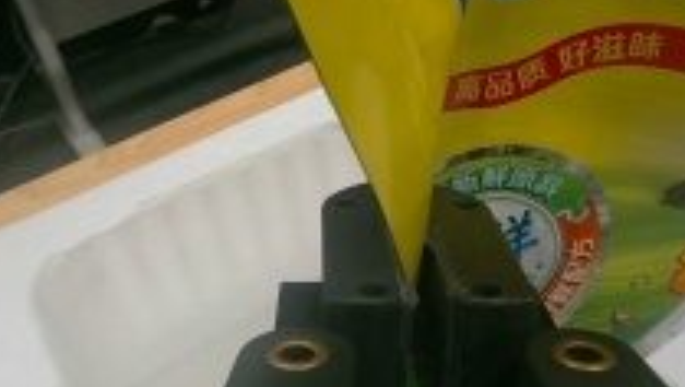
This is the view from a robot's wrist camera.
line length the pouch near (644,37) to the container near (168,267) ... 0.18 m
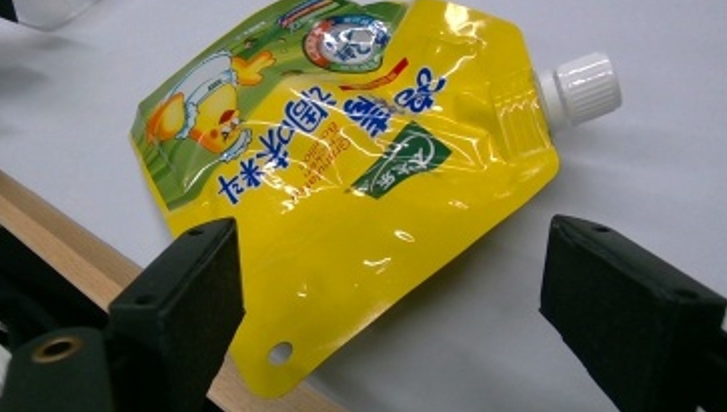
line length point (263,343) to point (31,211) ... 0.18 m
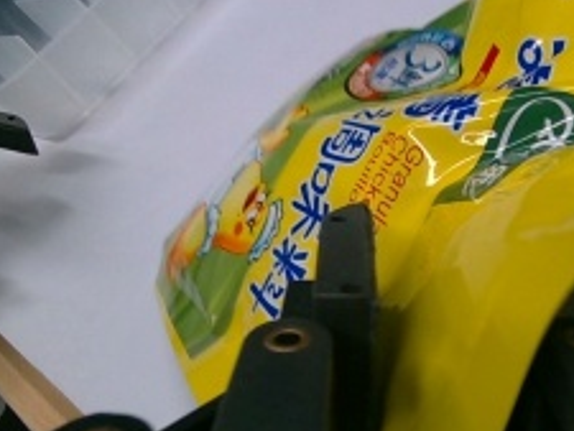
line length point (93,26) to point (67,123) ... 0.07 m
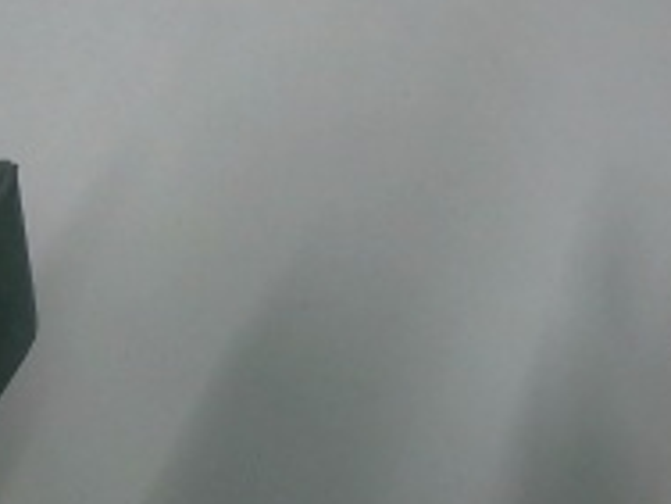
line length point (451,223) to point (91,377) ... 0.07 m
